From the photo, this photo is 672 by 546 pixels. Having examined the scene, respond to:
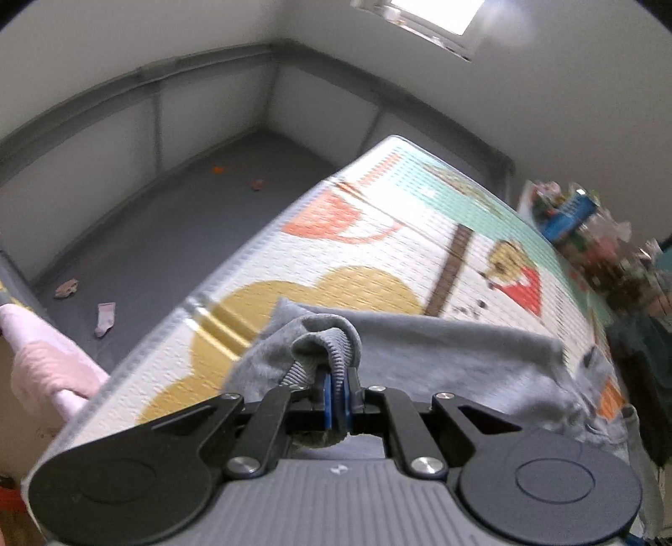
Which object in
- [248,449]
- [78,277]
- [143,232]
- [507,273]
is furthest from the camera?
[143,232]

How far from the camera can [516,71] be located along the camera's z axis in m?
0.881

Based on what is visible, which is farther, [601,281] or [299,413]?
[601,281]

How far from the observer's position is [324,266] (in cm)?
35.6

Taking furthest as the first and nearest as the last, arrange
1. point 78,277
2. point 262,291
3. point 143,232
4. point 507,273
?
point 143,232, point 78,277, point 507,273, point 262,291

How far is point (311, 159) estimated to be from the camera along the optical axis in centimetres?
156.7

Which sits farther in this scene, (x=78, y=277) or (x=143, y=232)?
(x=143, y=232)

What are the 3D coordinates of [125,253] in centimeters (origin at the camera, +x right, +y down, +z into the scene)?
(-78.9, -14.9, 97.6)

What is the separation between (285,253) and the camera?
1.164ft

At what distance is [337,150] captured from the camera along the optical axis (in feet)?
4.914

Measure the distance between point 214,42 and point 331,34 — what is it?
0.565m

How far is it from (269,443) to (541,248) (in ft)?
2.292

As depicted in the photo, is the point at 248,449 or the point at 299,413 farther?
the point at 299,413

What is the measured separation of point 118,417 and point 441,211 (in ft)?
1.754

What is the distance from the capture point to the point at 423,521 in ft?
0.137

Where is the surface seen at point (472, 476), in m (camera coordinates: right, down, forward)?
(0.027, 0.037, 0.052)

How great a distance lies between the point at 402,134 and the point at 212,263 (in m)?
1.004

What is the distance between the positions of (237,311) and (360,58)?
1382 millimetres

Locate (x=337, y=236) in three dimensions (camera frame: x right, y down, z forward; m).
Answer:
(0.001, -0.072, 0.389)

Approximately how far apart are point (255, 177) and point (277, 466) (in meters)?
1.497

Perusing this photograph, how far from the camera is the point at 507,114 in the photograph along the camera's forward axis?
3.318 feet

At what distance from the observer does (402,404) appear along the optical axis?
90 mm

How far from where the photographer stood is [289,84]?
52.57 inches
